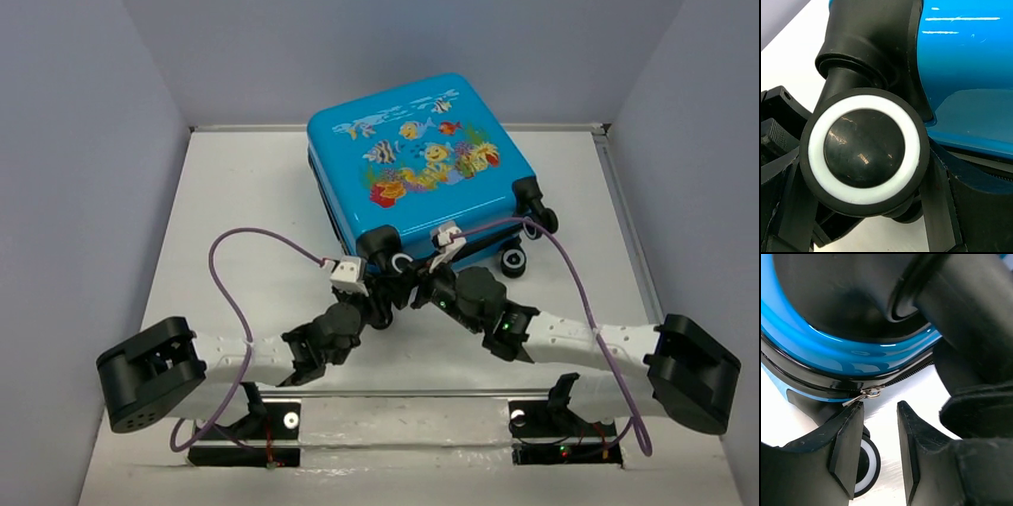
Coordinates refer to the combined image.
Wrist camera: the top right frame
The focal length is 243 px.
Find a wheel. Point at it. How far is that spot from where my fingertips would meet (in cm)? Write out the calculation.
Where the fingertips would meet: pixel (870, 138), depth ≈ 14.9 cm
Wheel: pixel (863, 149), depth ≈ 10.1 cm
Ahead = object depth - fingertip depth = 10.1 - 14.9 = -4.8 cm
Right of the fingertips ≈ -0.1 cm
Down from the fingertips ≈ -0.2 cm
Total distance = sqrt(ahead^2 + right^2 + down^2) = sqrt((-4.8)^2 + (-0.1)^2 + (-0.2)^2) = 4.8 cm
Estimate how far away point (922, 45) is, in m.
0.115
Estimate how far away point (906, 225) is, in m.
0.274
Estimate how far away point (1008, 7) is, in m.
0.096
